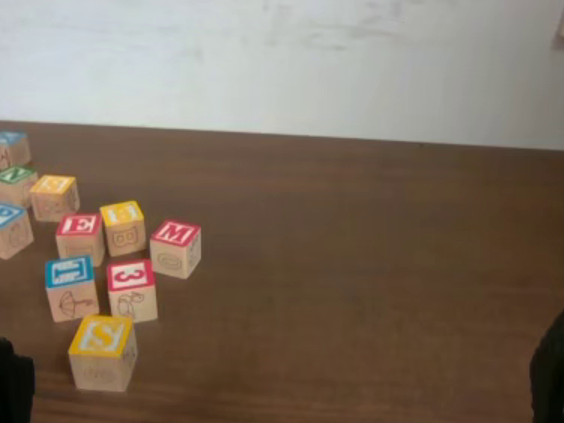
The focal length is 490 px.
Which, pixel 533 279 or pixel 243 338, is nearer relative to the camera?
pixel 243 338

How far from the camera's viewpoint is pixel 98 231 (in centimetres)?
37.1

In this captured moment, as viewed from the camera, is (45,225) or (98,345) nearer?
(98,345)

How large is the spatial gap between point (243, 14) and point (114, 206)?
0.282 metres

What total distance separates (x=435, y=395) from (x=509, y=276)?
0.152m

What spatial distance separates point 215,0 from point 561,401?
53.8 centimetres

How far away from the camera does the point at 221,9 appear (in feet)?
1.777

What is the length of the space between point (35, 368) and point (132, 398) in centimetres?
6.7

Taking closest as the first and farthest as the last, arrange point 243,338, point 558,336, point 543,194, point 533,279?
point 558,336 → point 243,338 → point 533,279 → point 543,194

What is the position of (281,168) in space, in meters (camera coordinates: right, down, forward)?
(-0.002, -0.048, 0.546)

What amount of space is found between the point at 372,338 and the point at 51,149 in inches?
16.48

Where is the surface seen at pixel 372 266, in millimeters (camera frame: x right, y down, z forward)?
(74, 45, 410)

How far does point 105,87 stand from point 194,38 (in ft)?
0.425

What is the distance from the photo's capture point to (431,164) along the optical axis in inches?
22.88

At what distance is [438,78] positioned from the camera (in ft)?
1.945

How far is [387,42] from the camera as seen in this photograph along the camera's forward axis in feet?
1.863

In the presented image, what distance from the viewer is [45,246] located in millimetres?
396

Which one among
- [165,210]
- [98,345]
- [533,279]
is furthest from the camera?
[165,210]

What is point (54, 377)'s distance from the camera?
29.1 centimetres

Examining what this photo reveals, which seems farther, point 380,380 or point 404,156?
point 404,156

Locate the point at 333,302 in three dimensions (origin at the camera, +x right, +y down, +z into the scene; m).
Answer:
(0.038, 0.067, 0.368)

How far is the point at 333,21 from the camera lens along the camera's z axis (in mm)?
553

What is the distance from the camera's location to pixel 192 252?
1.238 ft
